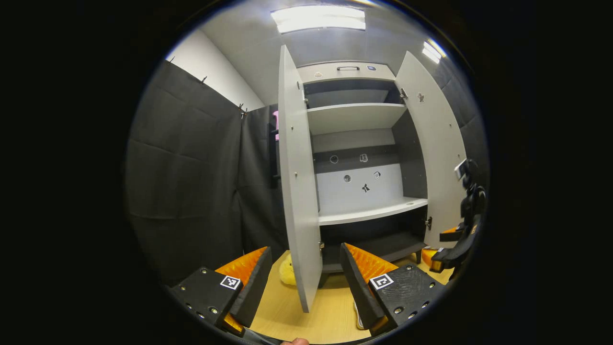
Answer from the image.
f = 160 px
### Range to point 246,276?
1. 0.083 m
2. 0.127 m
1

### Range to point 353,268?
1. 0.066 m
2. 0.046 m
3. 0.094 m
3

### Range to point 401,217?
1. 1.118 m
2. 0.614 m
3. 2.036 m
2

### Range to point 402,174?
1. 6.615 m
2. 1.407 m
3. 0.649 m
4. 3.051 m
3

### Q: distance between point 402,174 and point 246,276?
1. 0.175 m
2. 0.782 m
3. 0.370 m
2

